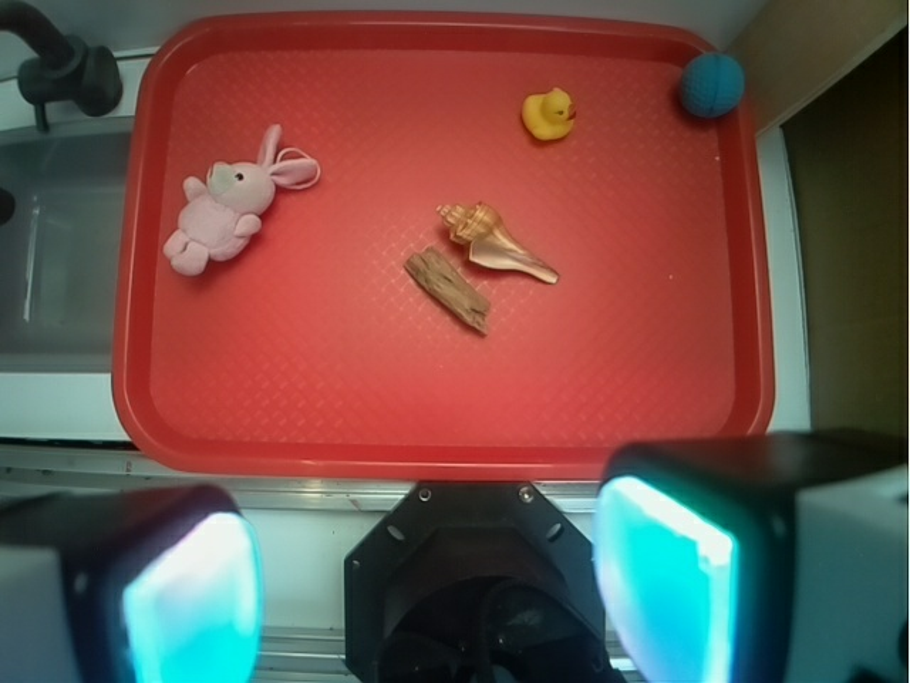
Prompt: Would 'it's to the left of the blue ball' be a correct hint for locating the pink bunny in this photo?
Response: yes

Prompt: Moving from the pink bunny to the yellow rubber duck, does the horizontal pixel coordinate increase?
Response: yes

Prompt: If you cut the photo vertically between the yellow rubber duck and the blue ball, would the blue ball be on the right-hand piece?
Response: yes

